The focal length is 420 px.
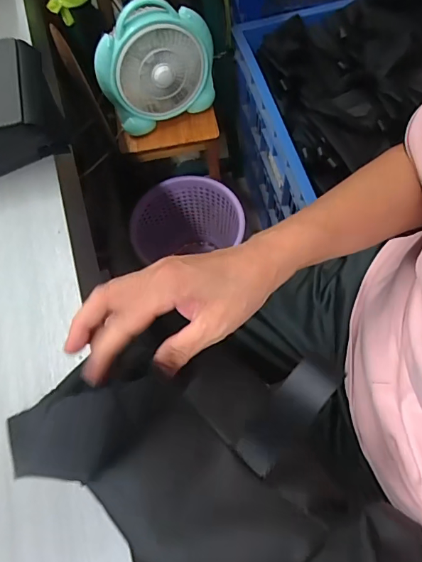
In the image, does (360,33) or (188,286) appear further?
(360,33)

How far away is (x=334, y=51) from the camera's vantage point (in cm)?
89.7

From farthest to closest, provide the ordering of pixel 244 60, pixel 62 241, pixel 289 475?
pixel 244 60, pixel 62 241, pixel 289 475

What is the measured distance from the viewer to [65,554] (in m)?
0.36

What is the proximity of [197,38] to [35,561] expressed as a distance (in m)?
0.82

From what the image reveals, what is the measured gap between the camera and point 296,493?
0.28m

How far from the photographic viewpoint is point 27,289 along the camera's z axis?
46.5 cm

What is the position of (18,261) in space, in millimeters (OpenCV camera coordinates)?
(-216, -23, 477)

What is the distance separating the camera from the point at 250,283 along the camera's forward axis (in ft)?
0.99

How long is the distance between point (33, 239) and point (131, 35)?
48.5 cm

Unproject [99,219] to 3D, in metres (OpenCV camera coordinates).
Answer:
(-0.268, -0.148, 1.008)

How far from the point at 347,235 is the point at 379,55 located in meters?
0.71

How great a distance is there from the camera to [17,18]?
665 mm

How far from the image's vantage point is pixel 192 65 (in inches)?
32.42

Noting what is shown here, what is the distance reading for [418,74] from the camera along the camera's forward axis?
2.781ft

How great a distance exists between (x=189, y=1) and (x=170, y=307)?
130.1cm

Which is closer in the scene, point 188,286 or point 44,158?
point 188,286

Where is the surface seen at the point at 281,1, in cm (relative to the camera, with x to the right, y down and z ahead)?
(19.1, -75.5, 109.7)

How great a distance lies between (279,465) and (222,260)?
0.468 ft

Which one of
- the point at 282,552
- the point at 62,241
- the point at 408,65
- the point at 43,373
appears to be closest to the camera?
the point at 282,552

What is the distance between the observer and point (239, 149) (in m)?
1.26

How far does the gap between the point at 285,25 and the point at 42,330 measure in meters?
0.87

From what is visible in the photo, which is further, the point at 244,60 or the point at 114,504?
the point at 244,60
